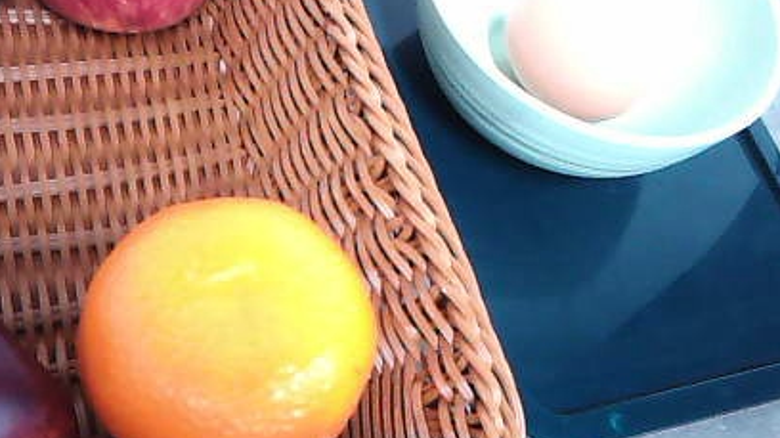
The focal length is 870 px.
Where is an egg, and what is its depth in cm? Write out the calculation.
Position in the image: (595, 41)
Endpoints: (509, 58), (686, 38)
Span in pixels = √((686 - 509)² + (58 - 38)²) = 178 px
Real span ≈ 7.0 cm
Depth = focal length × real span / span in pixels = 870 × 7.0 / 178 = 34.2 cm
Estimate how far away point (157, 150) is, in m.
0.29
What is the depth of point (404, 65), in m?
0.35
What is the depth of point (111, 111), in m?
0.29
